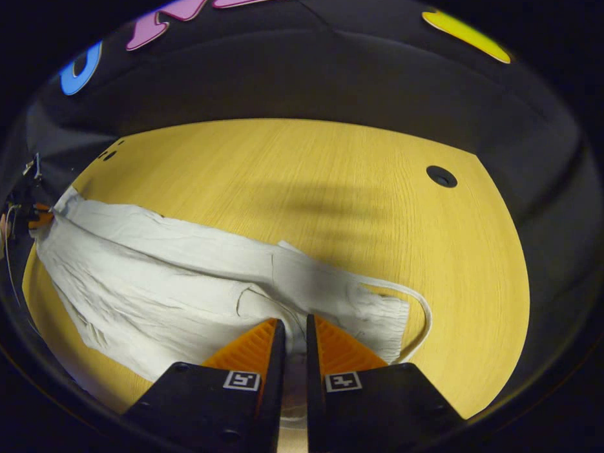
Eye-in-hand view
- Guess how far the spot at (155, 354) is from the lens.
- Approximately 10.6 cm.
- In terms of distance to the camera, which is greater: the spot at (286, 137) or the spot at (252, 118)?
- The spot at (252, 118).
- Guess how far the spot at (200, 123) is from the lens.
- Approximately 38.1 cm.
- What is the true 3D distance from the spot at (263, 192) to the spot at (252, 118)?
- Approximately 25.3 cm.
